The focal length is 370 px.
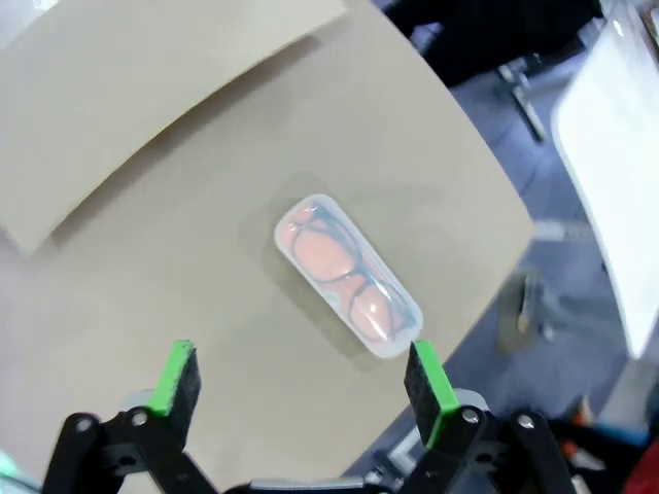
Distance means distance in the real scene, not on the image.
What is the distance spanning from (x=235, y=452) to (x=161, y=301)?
15.6cm

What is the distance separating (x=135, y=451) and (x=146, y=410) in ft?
0.04

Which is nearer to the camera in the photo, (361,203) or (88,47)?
(88,47)

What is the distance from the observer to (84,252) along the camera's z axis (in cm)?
25.6

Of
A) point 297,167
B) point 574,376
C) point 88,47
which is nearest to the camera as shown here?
point 88,47

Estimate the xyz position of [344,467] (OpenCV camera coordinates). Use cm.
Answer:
(1.5, 22.4, 34.7)

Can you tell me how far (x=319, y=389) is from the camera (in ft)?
1.09

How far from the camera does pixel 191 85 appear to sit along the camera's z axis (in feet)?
0.79

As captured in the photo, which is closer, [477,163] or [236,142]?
[236,142]

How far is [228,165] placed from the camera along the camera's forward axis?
29.6 centimetres

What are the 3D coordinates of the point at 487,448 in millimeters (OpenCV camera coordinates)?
(43, 54, 87)

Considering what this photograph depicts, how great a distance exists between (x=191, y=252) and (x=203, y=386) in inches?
4.54

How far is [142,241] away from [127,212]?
2.7 cm

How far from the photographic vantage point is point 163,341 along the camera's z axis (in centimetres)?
28.2

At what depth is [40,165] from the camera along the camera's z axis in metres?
0.20

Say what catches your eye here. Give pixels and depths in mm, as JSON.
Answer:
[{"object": "pink case", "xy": [349, 276], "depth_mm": 335}, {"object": "counter", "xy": [153, 256], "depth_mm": 277}]

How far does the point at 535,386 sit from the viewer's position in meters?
1.79

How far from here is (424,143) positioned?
364 mm
